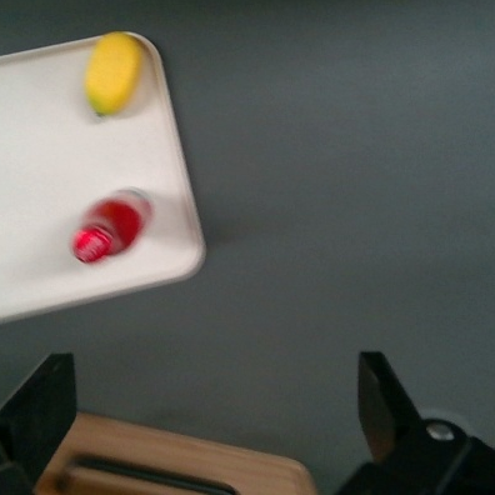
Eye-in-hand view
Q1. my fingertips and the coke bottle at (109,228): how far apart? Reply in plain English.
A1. Close to 274mm.

